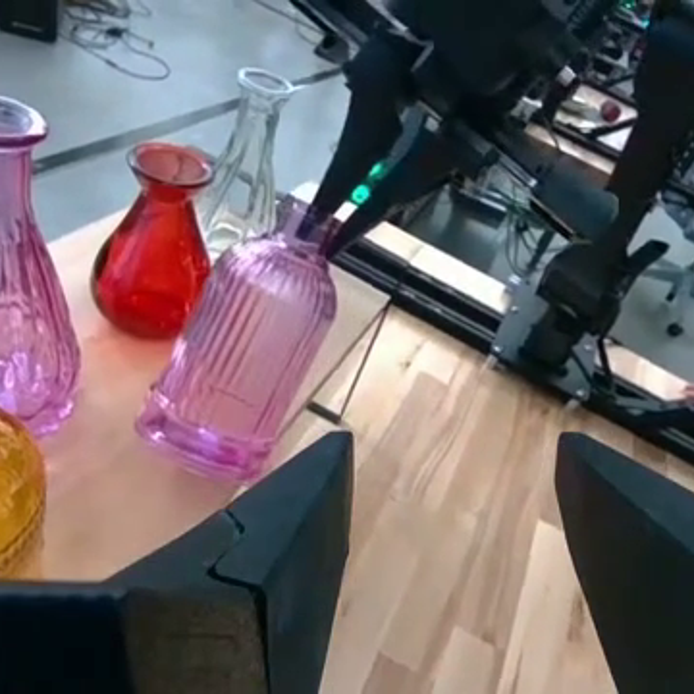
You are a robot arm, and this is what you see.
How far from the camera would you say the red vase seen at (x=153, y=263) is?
around 13.4 in
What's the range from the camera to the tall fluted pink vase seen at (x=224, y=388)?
around 10.8 in
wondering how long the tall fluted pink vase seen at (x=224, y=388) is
around 5.0 in
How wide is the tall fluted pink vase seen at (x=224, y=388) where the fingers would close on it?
around 2.2 in
